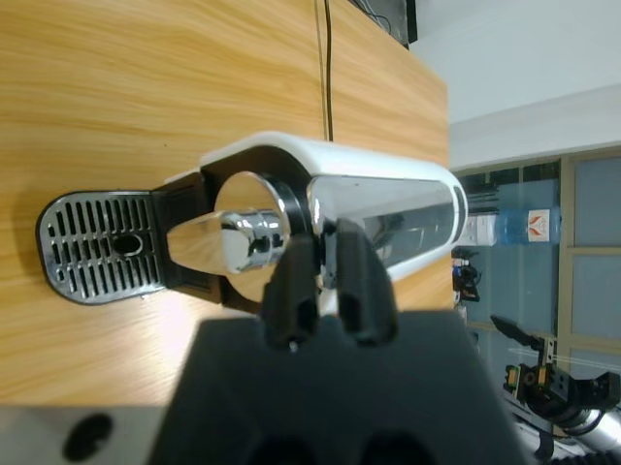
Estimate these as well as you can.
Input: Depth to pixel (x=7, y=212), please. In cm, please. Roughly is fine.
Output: 19 centimeters, roughly.
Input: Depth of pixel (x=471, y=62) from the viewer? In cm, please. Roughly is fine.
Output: The camera is 196 centimeters from pixel (x=471, y=62).
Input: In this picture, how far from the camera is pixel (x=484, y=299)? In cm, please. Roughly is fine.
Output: Close to 281 centimeters.
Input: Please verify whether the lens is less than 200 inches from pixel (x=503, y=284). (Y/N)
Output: Y
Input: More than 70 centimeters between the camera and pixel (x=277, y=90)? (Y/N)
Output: N
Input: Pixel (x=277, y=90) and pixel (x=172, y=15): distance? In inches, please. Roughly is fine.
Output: 5 inches
